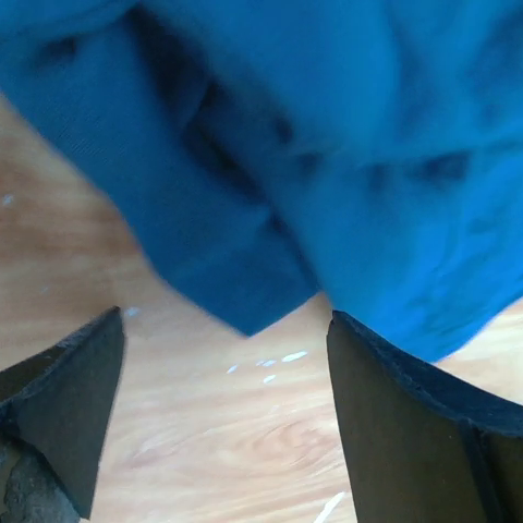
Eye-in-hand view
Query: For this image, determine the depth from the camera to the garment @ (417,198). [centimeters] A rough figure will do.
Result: Roughly 16 cm.
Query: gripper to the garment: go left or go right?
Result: Right.
